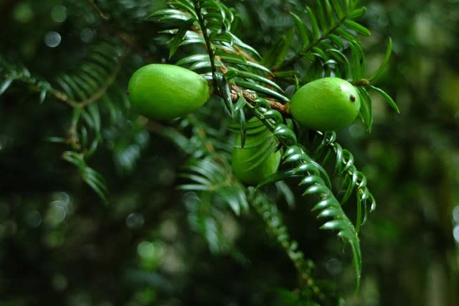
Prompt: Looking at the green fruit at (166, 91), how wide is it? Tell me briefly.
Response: roughly 21 mm

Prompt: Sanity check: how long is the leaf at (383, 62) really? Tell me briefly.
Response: About 19 mm, I think.

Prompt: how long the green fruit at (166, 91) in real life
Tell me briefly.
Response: 30 mm, roughly.

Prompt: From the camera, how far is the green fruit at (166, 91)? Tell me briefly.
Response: Its depth is about 264 mm.

